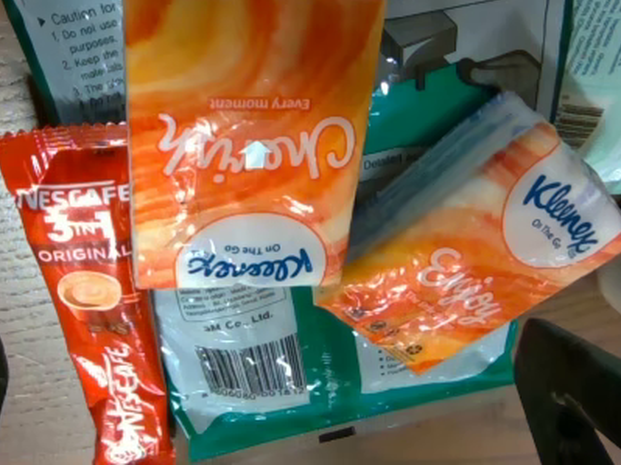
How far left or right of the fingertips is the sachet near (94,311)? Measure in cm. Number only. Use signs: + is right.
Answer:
-5
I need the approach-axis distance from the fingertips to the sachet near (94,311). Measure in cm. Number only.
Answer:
5
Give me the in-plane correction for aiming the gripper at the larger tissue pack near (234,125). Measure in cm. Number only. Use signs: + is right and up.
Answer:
[0, 4]
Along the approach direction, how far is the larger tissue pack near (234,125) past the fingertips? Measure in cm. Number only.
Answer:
3
